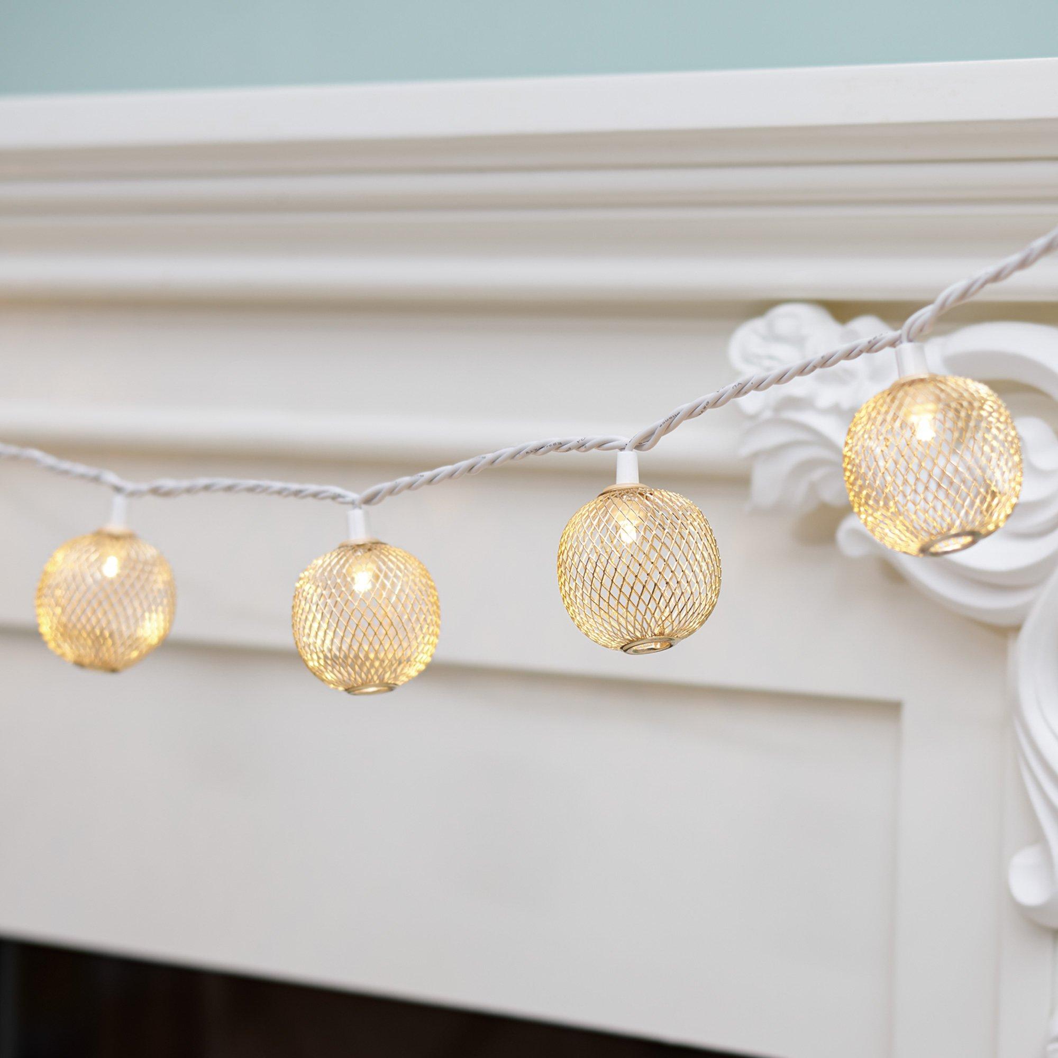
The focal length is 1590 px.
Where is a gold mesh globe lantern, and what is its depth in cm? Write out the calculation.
Position in the image: (932, 463)
Endpoints: (898, 550), (966, 379)
Size in the image = sqrt((966 - 898)^2 + (550 - 379)^2) = 184 px
Actual size: about 5.1 cm
Depth = focal length * actual size / size in the image = 1590 * 5.1 / 184 = 44.1 cm
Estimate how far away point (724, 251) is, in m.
0.585
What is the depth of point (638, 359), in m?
0.628
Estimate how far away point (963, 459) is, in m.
0.434
